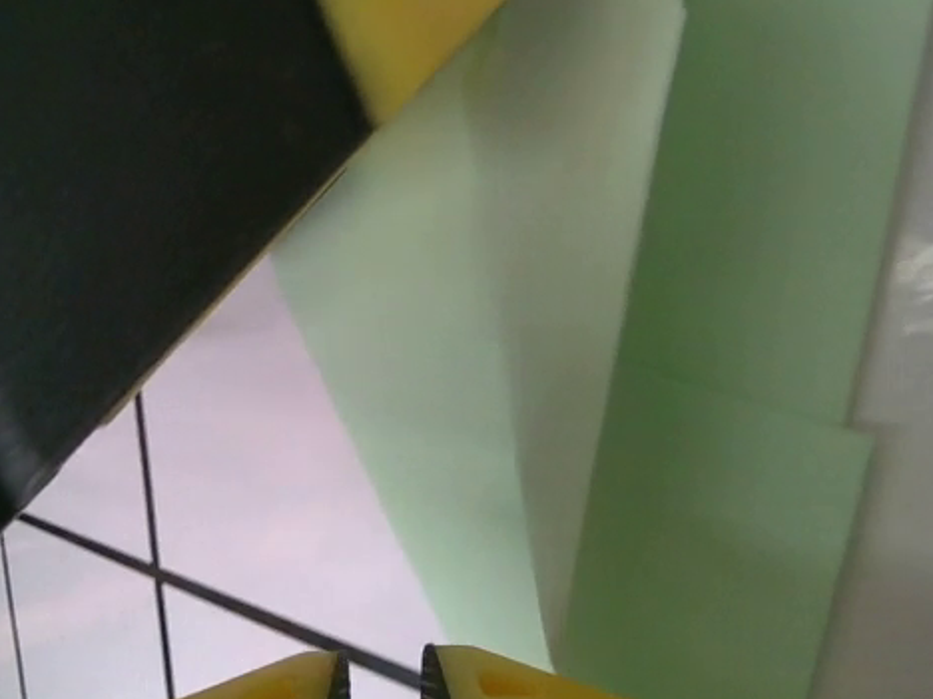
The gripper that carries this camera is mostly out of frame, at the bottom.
(1) Does the thin pale mint-green paper sheet at pixel (457, 239) lie closer than 13 centimetres to the tips of the claw?
Solution: yes
(2) How far past the fingertips, in the pointing direction, is the green paper at pixel (722, 504)?
Solution: around 0.9 centimetres
(3) how far sideways is the green paper at pixel (722, 504) from the tool tip
Solution: right by 3.9 centimetres
